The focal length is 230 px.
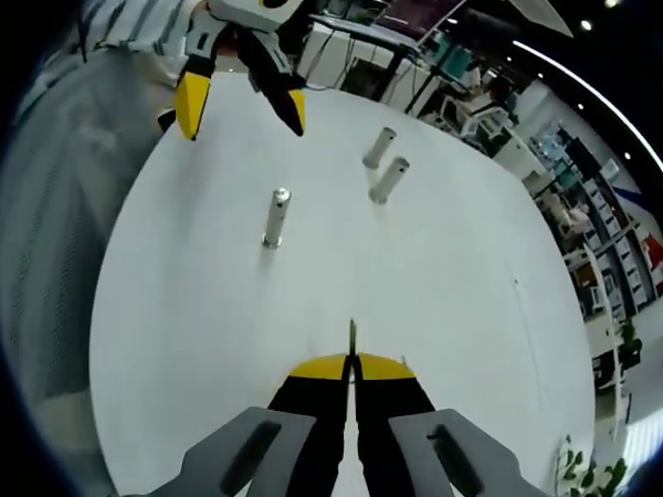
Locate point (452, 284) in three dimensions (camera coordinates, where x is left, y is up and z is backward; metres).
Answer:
(-0.151, -0.045, -0.263)

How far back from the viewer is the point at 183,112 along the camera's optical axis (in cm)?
9.5

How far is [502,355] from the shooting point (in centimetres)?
23.1

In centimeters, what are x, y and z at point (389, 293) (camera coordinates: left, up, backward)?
(-5.7, -4.5, -22.5)

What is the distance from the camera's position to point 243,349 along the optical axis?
0.511ft

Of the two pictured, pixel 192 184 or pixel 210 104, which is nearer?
pixel 192 184

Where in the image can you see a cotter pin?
(354,334)

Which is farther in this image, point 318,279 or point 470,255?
point 470,255

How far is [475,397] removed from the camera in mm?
189

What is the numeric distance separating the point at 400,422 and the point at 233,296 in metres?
0.158

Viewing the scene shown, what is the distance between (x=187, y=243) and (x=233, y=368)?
11.3 cm

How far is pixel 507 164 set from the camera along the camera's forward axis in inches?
94.47

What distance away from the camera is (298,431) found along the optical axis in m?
0.048

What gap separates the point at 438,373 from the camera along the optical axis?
0.635 feet

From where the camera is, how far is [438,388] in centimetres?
18.5

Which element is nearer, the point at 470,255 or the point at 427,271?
the point at 427,271

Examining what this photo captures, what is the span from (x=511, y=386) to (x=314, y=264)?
1.033 feet

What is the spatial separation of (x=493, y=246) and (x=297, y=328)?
1.205 feet
